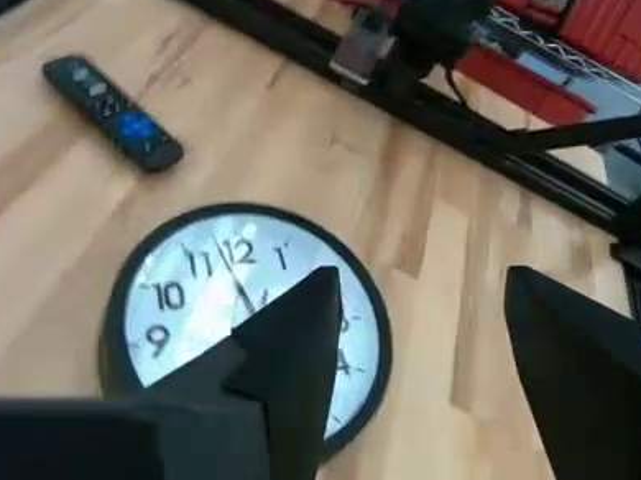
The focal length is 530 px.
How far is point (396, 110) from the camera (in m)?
0.673
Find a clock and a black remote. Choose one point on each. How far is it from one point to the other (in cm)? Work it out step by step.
Clock: pixel (216, 263), depth ~ 43.0 cm
Black remote: pixel (129, 125), depth ~ 45.5 cm
Offset in the image plane ~ 14.2 cm
Depth offset = 45.5 - 43.0 = 2.5 cm
Straight-line distance = sqrt(offset in the image plane**2 + depth offset**2) = sqrt(14.2**2 + 2.5**2) = 14.4 cm
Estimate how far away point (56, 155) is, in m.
0.417
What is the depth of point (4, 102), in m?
0.423
